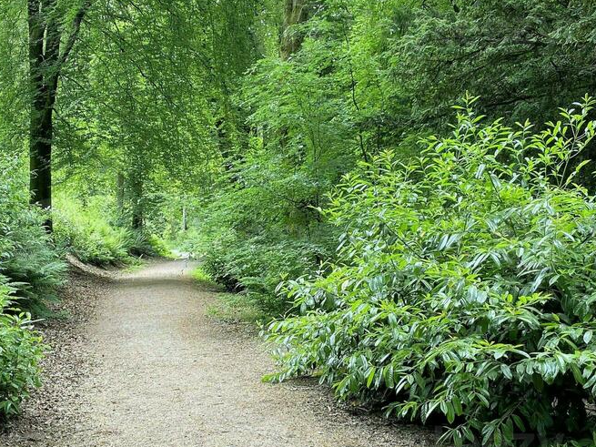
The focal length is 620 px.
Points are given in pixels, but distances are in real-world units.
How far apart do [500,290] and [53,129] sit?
11926mm

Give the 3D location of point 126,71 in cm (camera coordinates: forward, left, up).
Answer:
(1411, 387, 338)

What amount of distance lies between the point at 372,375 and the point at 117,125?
1132cm

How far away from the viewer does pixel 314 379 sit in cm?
655

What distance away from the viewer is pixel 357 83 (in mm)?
10181

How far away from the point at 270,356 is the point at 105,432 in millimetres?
3126

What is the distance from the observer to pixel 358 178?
21.2ft

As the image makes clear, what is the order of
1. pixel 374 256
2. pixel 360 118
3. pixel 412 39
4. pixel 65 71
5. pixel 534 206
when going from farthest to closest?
pixel 65 71, pixel 360 118, pixel 412 39, pixel 374 256, pixel 534 206

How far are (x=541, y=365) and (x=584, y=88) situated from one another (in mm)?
5297

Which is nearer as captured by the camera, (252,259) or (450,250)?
(450,250)

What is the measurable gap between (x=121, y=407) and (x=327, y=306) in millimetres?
2213

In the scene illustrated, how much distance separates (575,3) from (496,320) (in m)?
4.11

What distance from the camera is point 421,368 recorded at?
432 cm

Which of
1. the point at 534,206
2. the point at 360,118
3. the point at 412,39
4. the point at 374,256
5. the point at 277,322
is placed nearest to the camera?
the point at 534,206

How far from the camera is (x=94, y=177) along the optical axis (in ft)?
58.8

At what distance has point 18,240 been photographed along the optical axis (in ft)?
29.0

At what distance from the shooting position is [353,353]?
17.0 feet

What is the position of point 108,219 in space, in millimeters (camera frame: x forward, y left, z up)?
(26835, 8231, 119)

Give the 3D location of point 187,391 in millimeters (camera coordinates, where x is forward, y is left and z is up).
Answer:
(6096, 1104, -1681)

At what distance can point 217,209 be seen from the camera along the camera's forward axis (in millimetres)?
11224

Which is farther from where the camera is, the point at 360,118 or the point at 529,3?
the point at 360,118

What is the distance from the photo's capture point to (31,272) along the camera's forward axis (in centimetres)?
870

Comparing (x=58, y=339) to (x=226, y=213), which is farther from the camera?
(x=226, y=213)
